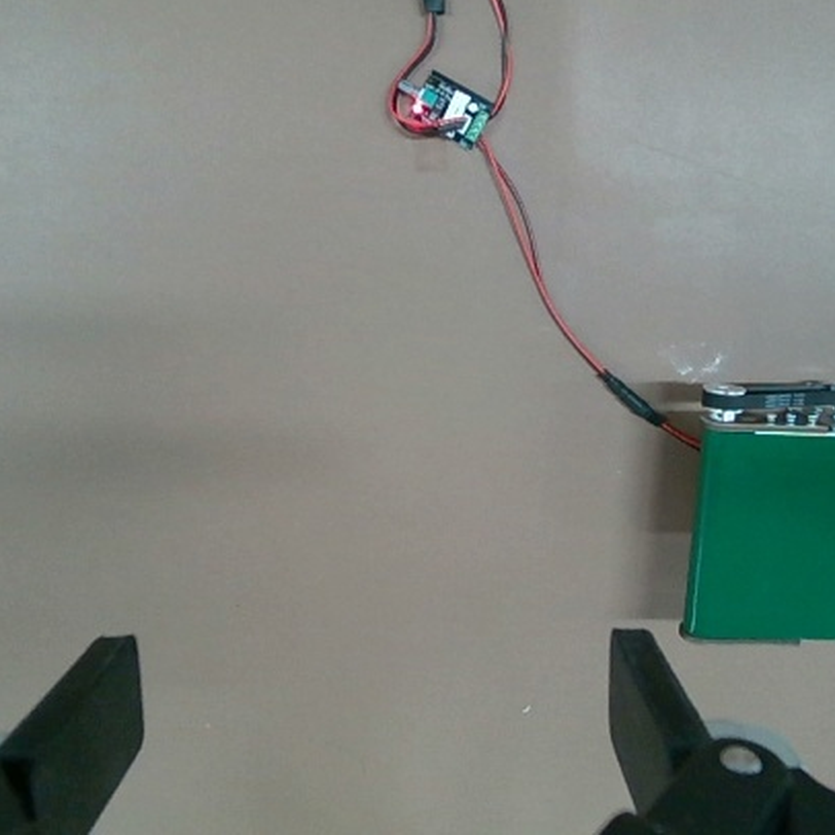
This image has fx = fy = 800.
end effector to the small circuit board @ (445,103) axial ... 39.7 centimetres
wrist-cam end effector alignment to the small circuit board @ (445,103) ... right 2.0 centimetres, up 19.6 centimetres
